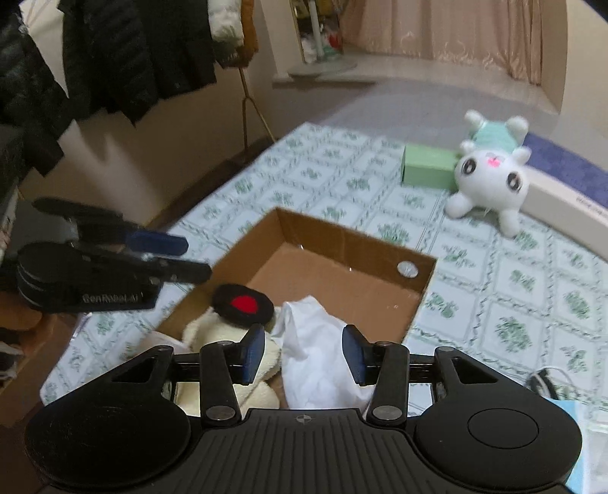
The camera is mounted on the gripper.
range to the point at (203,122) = 132.3 centimetres
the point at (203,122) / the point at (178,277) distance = 143.6 centimetres
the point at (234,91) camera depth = 133.0 centimetres
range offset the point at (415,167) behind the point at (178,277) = 25.2 centimetres
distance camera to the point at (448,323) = 28.9 centimetres
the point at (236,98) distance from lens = 136.9 centimetres
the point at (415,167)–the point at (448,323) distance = 27.7 centimetres
